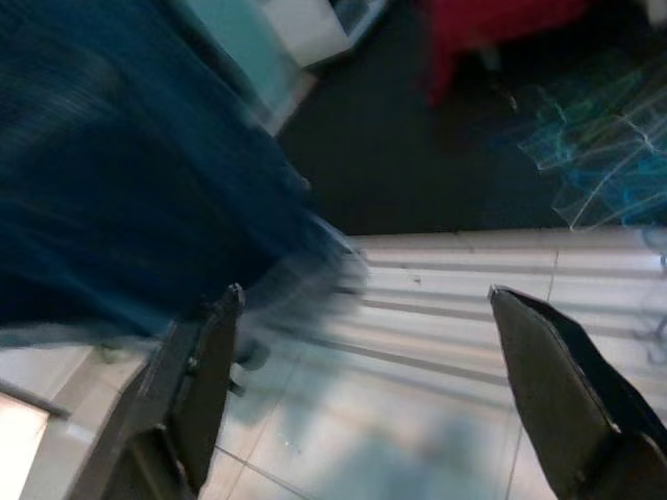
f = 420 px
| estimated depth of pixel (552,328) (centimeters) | 9 |
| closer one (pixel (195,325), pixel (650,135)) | pixel (195,325) |
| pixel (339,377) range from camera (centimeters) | 95 |
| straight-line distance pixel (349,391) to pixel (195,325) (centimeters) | 89 |
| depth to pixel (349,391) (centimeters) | 92 |
